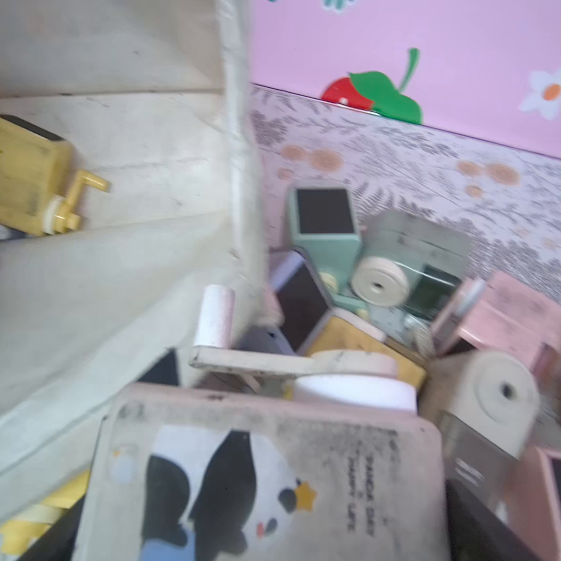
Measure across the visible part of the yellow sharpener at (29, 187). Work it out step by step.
Physical span ≈ 8.6 cm
Edge pixels: (14, 230), (49, 131)
Span in pixels = √((49 − 14)² + (230 − 131)²) = 105 px
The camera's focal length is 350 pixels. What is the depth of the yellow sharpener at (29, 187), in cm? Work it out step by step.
Depth = focal length × physical span ÷ span in pixels = 350 × 8.6 ÷ 105 = 28.7 cm
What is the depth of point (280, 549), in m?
0.063
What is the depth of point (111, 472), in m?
0.065
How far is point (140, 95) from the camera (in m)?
0.330
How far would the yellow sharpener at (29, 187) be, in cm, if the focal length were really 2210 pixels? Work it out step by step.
Depth = focal length × physical span ÷ span in pixels = 2210 × 8.6 ÷ 105 = 181.0 cm
